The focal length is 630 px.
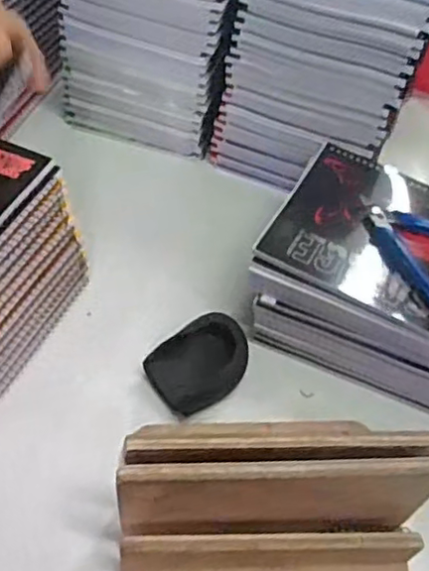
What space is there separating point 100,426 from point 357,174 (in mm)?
310

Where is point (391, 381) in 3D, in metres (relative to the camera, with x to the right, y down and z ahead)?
(0.142, 0.077, 0.511)

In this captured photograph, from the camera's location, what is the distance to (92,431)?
0.50 metres

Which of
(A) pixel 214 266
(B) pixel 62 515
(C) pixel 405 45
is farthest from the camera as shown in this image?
(A) pixel 214 266

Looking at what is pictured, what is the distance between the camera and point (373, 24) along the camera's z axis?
1.641ft

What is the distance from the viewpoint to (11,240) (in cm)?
44.6

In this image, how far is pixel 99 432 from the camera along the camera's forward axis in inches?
19.52

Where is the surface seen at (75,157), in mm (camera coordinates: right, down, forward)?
(-148, -137, 662)

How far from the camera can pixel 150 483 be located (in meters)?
0.37

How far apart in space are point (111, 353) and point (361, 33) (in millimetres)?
335

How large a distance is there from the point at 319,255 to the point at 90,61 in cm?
30.4

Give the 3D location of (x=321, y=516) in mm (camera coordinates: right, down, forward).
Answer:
(68, 147, 405)

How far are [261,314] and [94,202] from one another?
219 mm

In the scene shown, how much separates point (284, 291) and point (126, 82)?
276 mm

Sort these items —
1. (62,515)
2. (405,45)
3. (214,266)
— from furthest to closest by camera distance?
(214,266)
(405,45)
(62,515)

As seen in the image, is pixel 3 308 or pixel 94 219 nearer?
pixel 3 308

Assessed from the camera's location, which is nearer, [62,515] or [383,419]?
[62,515]

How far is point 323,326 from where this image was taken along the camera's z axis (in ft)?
1.67

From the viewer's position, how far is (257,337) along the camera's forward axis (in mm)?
536

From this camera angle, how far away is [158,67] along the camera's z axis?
59.5cm

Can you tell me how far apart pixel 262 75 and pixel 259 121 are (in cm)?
5.3

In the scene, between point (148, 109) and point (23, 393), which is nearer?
point (23, 393)

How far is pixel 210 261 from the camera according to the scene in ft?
1.94
